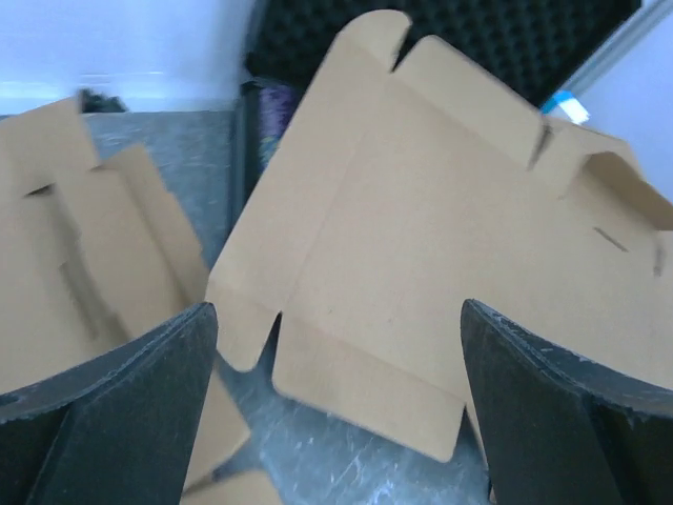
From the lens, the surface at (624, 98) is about 76 cm away.
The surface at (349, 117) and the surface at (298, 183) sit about 8 cm from each other.
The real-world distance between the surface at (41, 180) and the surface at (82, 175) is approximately 3 cm.
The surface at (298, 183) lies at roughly 37 cm from the camera.
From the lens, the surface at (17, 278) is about 31 cm away.
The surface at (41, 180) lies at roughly 33 cm from the camera.
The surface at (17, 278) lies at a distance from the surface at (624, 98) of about 88 cm.
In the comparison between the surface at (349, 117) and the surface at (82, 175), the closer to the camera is the surface at (82, 175).
